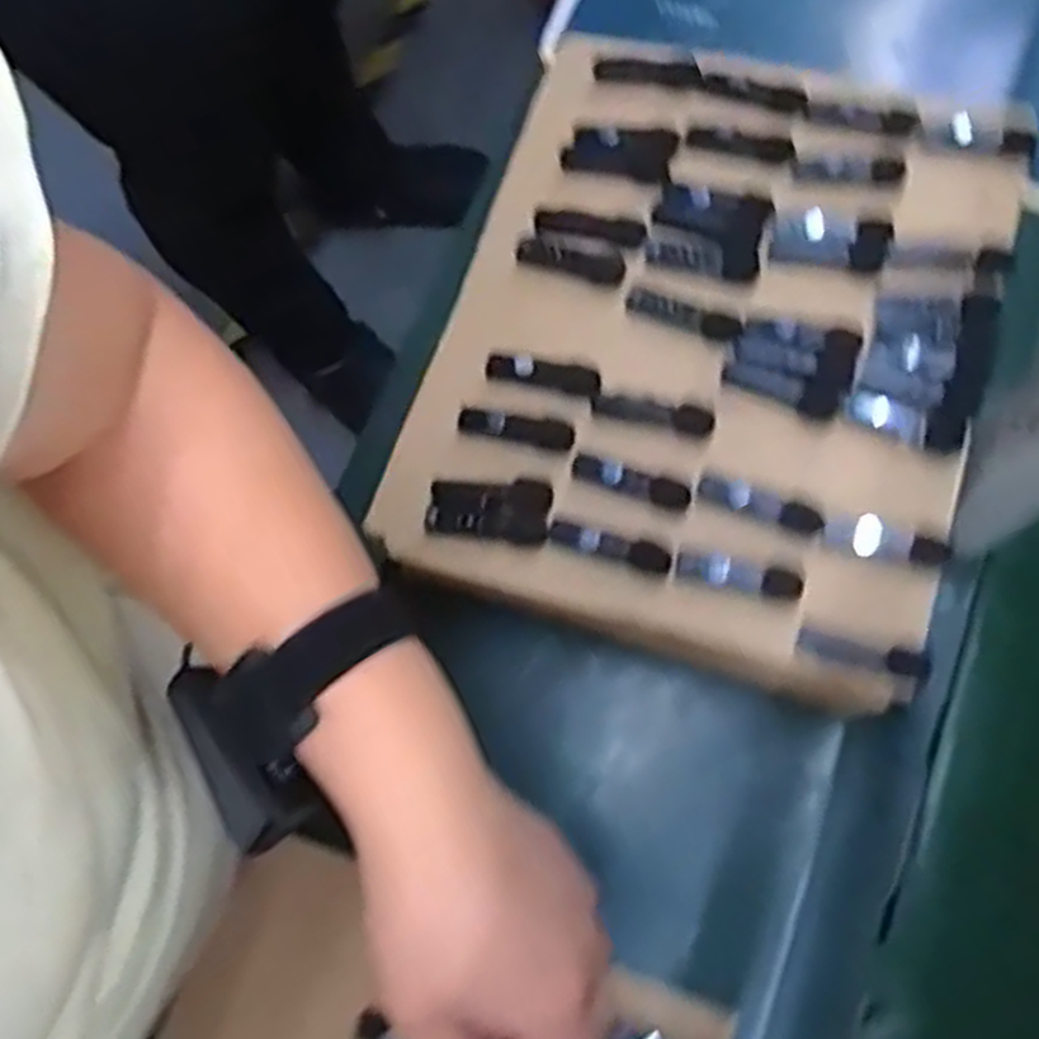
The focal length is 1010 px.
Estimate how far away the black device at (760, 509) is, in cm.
52.4
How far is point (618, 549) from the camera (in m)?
0.522
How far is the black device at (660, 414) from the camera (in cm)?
55.0
